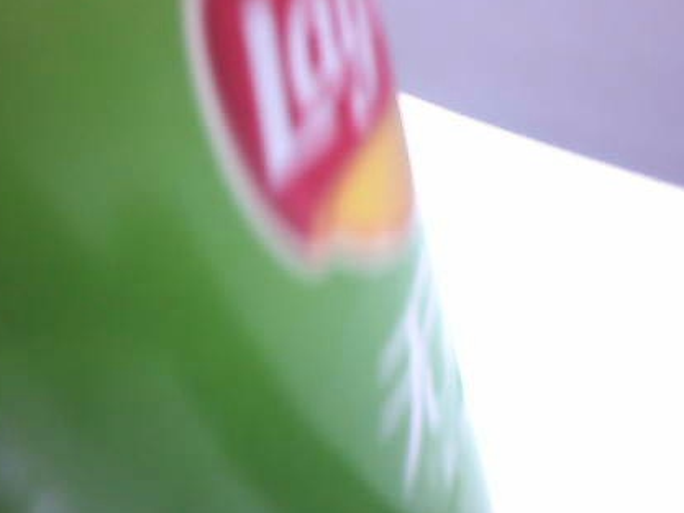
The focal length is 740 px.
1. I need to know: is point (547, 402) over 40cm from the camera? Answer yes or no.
no
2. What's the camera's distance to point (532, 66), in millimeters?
760mm
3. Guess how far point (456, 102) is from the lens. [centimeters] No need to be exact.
87cm
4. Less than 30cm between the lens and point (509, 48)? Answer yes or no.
no
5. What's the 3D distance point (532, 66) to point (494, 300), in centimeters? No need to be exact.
55cm
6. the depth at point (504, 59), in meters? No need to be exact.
0.78m
